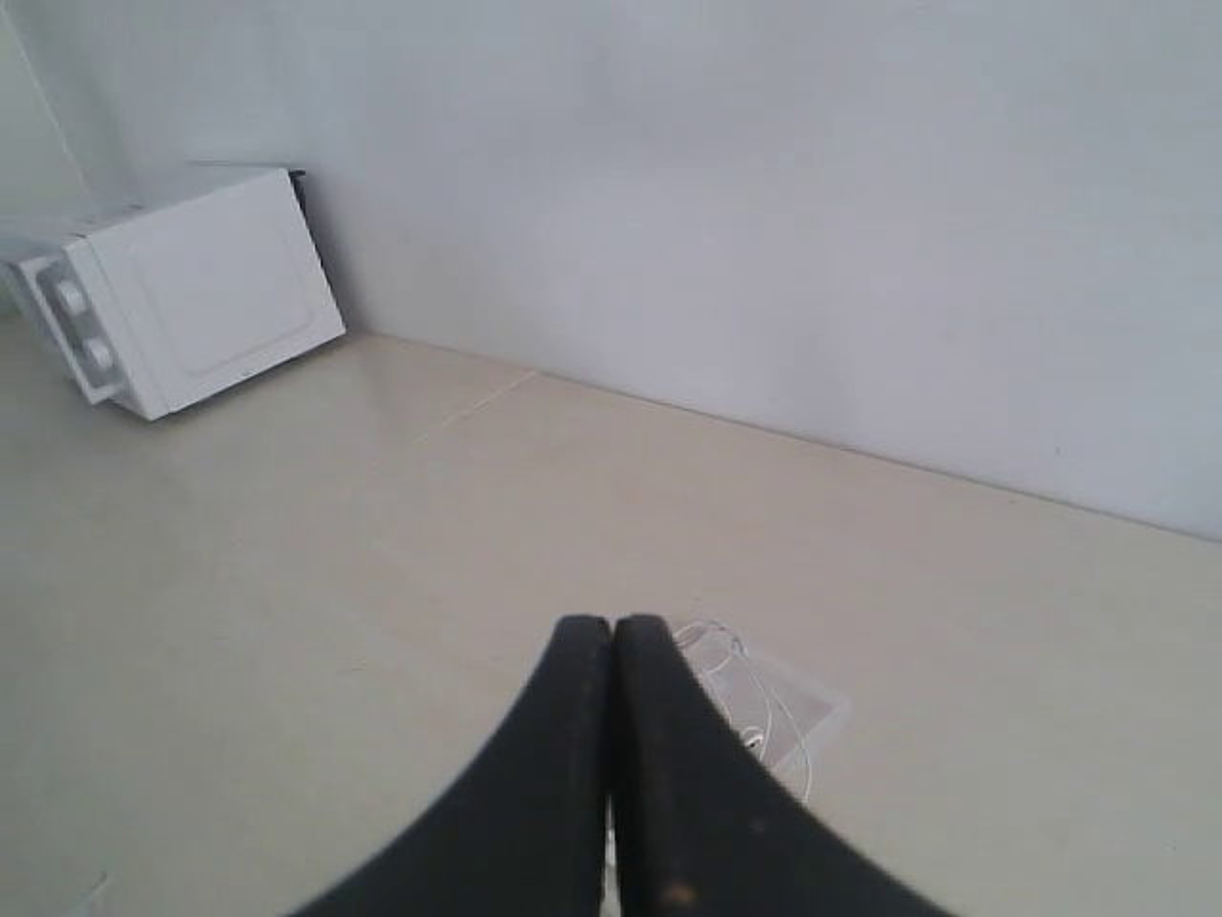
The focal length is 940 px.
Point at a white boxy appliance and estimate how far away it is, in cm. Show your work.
Position in the image: (182, 287)
Edges: (142, 202), (203, 399)
Size in the image = √((203 − 142)² + (399 − 202)²) = 206 px
Physical size ≈ 26.1 cm
Depth = focal length × physical size / size in the image = 940 × 26.1 / 206 = 119.1 cm
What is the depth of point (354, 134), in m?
1.194
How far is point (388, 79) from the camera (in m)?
1.085
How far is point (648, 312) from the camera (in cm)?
97.2
